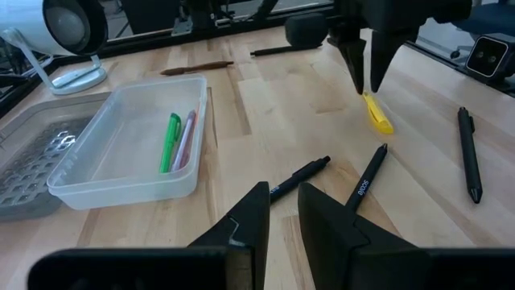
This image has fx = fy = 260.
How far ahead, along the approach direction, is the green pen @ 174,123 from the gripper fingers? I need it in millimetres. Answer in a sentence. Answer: The approach depth from the fingertips to the green pen @ 174,123 is about 237 mm.
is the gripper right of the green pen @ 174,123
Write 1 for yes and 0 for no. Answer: 1
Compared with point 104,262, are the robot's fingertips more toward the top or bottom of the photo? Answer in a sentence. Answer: The robot's fingertips are closer to the top edge than point 104,262.
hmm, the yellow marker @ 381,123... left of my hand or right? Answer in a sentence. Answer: To grasp the yellow marker @ 381,123, the jaws have to slide right.
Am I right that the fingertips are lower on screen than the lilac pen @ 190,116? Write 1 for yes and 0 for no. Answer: 1.
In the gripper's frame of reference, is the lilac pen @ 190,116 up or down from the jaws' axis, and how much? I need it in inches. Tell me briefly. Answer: You'd move 1.1 in down.
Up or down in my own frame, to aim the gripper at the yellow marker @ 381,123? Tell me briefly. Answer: It's down in the gripper's frame.
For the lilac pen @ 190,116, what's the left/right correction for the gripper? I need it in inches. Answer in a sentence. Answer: The side offset from the fingertips to the lilac pen @ 190,116 works out to 4.3 in to the left.
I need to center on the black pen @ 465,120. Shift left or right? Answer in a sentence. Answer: Horizontally, the black pen @ 465,120 is offset from the gripper to the right.
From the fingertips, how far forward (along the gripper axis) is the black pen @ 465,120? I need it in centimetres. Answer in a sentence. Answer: The axial distance from the jaws to the black pen @ 465,120 is 18.8 cm.
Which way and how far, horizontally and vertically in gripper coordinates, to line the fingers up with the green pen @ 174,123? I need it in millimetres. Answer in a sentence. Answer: The gripper should go 124 mm to the left and 33 mm down.
